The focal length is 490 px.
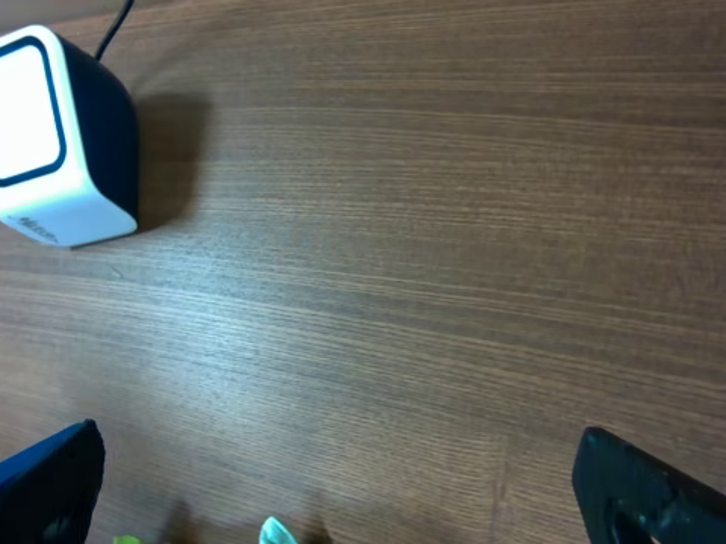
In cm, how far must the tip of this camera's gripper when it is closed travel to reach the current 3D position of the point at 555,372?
17.6

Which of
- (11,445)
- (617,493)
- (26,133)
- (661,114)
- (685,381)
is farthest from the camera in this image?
(11,445)

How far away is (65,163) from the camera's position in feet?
0.945

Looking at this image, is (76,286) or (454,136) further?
(76,286)

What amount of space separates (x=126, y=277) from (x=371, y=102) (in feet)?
0.675

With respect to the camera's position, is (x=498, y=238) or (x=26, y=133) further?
(x=26, y=133)

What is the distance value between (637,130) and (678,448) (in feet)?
0.500

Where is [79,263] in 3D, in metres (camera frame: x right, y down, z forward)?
(-0.211, -0.006, 0.353)

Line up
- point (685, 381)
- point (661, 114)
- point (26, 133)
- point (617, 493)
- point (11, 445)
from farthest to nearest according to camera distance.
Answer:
point (11, 445)
point (26, 133)
point (661, 114)
point (685, 381)
point (617, 493)

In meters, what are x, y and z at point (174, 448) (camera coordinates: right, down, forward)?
(-0.115, 0.108, 0.295)

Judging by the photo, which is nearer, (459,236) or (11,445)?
(459,236)

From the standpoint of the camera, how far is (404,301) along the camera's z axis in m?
0.271

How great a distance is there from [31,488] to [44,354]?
330 millimetres

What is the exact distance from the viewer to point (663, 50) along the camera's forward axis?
258 millimetres

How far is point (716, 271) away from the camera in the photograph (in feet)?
0.753

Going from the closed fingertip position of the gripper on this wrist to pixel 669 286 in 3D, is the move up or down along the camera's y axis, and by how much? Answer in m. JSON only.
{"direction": "up", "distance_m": 0.028}

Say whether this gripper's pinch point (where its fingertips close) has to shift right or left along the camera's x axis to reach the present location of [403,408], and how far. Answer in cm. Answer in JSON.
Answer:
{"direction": "right", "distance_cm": 2.6}

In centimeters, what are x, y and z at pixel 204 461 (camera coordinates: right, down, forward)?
(-9.4, 11.3, 28.7)

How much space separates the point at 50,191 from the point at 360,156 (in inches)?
7.61

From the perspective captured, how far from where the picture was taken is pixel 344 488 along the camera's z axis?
10.19 inches

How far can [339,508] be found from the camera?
25.7cm

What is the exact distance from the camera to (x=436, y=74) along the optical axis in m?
0.295

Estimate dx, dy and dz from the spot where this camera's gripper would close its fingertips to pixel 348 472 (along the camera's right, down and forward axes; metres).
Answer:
(-0.003, 0.072, 0.165)

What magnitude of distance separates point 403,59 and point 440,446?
227 mm

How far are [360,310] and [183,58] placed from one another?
24.5cm

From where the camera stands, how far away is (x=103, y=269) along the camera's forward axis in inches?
13.56

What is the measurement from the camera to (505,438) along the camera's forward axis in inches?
9.48
